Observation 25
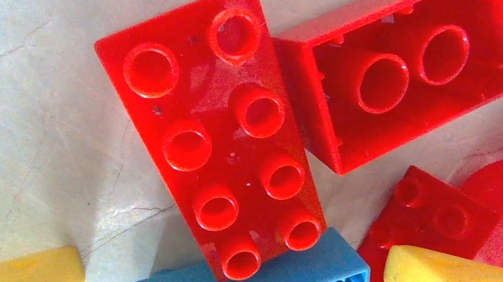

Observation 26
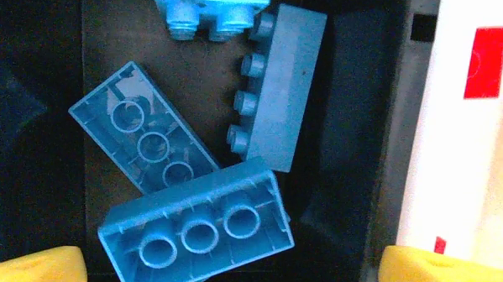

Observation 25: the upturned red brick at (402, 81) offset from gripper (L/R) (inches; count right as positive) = 1.5
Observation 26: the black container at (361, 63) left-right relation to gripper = right
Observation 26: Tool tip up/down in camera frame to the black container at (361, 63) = up
